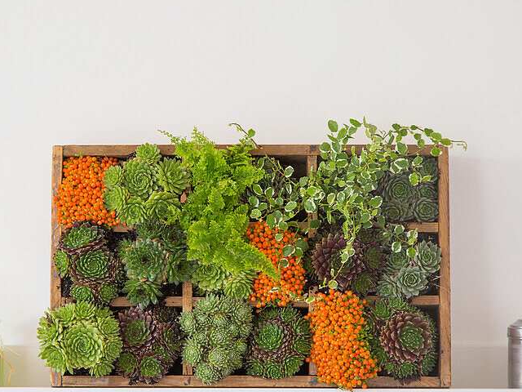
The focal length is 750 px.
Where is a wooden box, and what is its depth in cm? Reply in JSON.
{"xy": [186, 298], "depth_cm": 86.9}
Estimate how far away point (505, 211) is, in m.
0.94
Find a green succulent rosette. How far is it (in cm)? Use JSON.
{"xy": [215, 336], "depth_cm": 84.9}
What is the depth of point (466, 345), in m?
0.94
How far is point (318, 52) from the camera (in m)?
0.95
